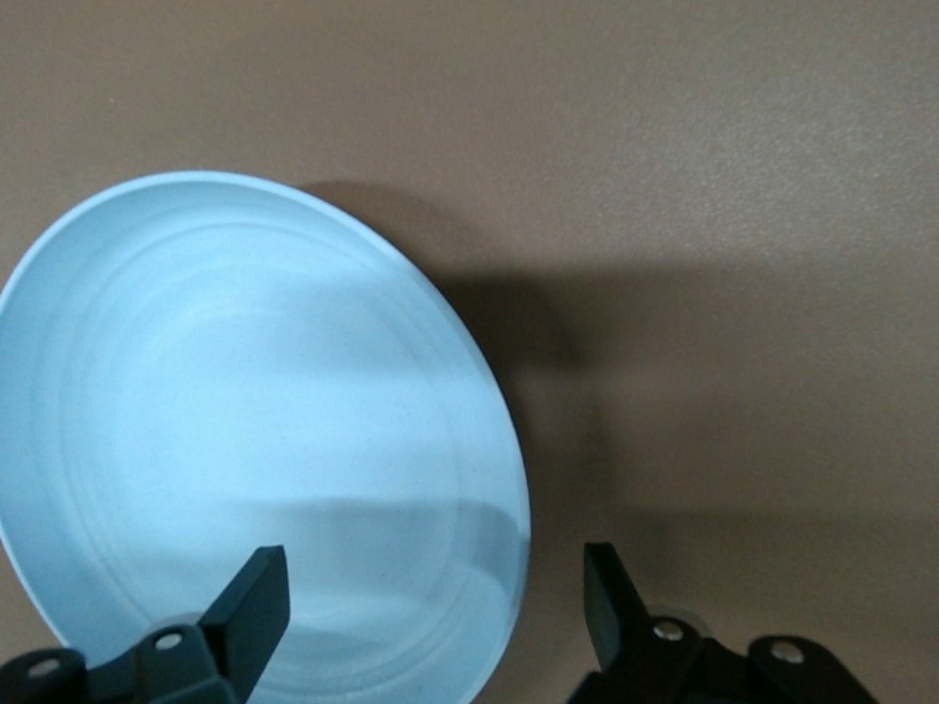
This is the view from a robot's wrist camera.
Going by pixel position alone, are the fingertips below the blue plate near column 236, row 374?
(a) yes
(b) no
(a) yes
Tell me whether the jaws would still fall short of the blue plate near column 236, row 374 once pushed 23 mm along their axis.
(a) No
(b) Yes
(b) Yes
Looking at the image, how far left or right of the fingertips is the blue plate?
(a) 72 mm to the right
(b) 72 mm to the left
(b) 72 mm to the left
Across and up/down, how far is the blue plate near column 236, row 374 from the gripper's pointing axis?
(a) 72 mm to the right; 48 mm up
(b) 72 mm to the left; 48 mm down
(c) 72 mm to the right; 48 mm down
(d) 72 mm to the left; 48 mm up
(d) 72 mm to the left; 48 mm up
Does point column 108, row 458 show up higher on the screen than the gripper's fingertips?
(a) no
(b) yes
(b) yes
